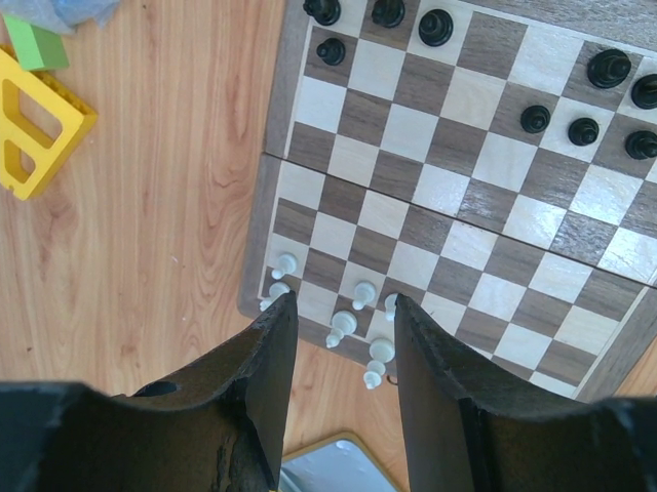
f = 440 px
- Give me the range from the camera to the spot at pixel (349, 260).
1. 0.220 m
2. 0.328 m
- 2.
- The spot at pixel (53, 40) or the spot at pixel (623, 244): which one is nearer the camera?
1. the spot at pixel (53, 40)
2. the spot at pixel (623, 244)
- 2.
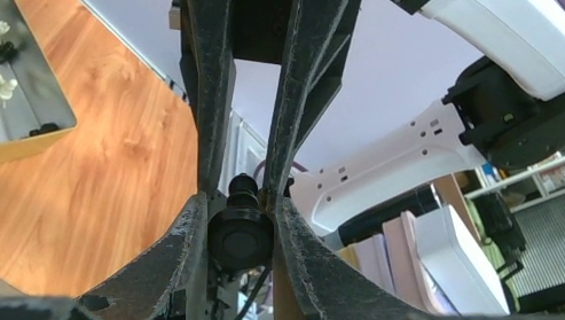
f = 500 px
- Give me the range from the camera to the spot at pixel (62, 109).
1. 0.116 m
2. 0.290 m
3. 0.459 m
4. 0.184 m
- 3.
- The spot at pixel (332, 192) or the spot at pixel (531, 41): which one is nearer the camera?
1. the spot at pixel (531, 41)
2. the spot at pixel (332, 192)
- 1.
